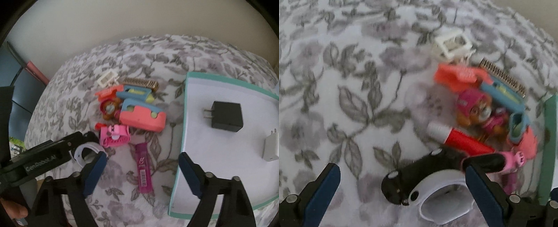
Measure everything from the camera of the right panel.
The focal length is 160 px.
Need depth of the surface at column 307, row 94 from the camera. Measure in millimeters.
Around 176 mm

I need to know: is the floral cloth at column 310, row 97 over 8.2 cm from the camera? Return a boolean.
True

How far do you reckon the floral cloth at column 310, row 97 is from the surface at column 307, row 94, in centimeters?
Around 0.9 cm

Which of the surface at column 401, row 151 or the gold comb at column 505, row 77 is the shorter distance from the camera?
The surface at column 401, row 151

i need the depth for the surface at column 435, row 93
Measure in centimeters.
Around 19.6 cm

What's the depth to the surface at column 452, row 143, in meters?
Around 0.158 m

